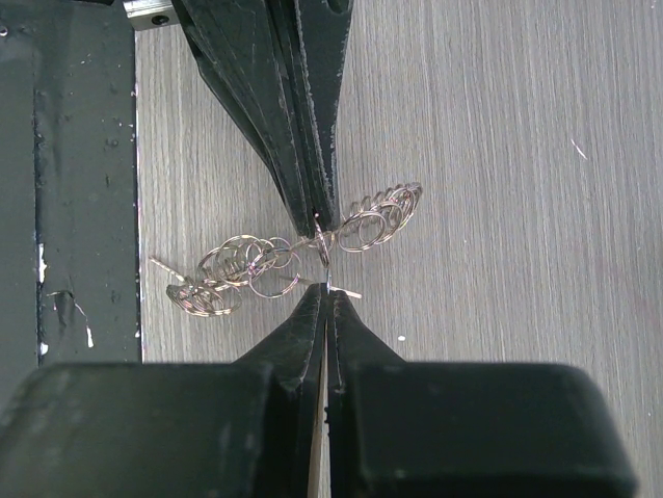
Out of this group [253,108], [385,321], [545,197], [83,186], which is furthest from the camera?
[545,197]

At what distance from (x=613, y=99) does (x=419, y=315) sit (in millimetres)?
283

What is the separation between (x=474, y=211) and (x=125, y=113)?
10.84 inches

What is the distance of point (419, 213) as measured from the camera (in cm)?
32.7

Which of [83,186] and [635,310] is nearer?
[83,186]

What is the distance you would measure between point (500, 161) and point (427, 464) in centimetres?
35.8

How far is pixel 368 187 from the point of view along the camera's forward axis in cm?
31.8

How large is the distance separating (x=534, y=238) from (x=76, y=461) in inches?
14.86

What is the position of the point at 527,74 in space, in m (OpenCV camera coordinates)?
(0.174, -0.155, 0.358)

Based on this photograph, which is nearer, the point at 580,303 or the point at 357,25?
the point at 357,25

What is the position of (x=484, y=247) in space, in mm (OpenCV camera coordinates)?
(128, -1, 340)

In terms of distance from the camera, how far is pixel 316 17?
0.336ft

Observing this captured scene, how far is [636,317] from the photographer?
1.224ft

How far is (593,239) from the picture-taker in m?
0.366

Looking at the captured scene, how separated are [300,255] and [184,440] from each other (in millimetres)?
274

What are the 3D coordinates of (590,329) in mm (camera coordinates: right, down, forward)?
(233, 72, 361)

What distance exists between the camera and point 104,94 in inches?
10.85

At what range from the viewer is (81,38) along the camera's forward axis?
10.75 inches

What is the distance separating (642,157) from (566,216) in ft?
0.354

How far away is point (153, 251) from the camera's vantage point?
279mm

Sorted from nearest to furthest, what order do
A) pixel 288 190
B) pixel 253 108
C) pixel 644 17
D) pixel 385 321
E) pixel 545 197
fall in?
pixel 253 108
pixel 288 190
pixel 385 321
pixel 545 197
pixel 644 17

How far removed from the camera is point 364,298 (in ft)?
1.027

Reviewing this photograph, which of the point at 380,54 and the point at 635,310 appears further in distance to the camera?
the point at 635,310
